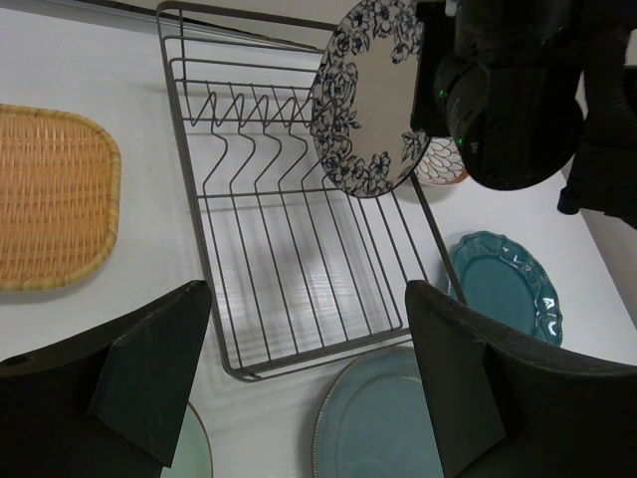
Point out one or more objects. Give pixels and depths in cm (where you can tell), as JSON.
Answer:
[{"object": "orange rounded-square plate", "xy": [51, 209], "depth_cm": 37.5}, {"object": "black wire dish rack", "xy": [289, 249]}, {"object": "teal scalloped plate", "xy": [503, 284], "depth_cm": 57.0}]

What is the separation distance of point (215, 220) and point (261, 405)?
20.7 cm

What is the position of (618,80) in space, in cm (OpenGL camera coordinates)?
(11.4, 6.3, -14.7)

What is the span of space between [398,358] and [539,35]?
0.366 metres

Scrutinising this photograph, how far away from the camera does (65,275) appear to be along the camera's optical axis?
0.346 m

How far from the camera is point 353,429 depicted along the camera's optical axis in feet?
1.320

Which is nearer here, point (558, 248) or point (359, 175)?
point (359, 175)

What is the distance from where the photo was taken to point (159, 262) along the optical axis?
404mm

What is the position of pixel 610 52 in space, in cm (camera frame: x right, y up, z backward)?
(11.0, 7.3, -14.7)

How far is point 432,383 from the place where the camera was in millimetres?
117

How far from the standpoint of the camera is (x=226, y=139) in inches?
19.45

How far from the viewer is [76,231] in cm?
37.2

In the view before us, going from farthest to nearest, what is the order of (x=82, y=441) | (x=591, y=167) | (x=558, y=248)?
(x=558, y=248)
(x=591, y=167)
(x=82, y=441)

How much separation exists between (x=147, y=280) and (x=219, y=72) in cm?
31.3

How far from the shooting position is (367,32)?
1.387 ft

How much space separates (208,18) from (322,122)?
251 mm

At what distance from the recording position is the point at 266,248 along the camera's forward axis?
1.496 ft

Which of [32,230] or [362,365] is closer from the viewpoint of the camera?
[32,230]
